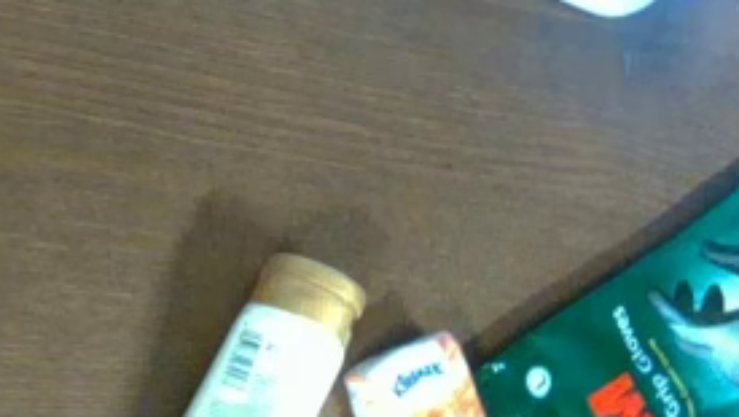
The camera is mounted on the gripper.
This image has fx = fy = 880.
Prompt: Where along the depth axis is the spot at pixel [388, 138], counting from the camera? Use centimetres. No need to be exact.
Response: 46 centimetres.

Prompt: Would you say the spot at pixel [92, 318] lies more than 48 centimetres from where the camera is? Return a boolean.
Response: False

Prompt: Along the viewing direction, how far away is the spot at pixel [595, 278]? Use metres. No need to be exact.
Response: 0.51 metres.

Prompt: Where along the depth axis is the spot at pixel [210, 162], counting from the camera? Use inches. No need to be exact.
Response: 16 inches.

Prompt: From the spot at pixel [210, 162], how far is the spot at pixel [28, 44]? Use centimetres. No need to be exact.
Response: 10 centimetres.

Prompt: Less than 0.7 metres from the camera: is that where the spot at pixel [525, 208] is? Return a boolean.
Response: True

